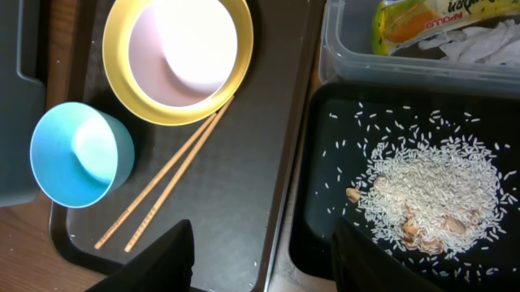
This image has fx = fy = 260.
Q: the depth at the light blue bowl at (82, 145)?
A: ~13.6 inches
Q: the depth at the yellow plate at (161, 114)?
A: ~12.2 inches
Q: how far left-right is the light blue bowl at (82, 145) relative to the hand
A: 9.2 inches left
Q: Where is the yellow plate at (161, 114) left-right relative to the gripper fingers, and how far?
A: 4.5 inches left
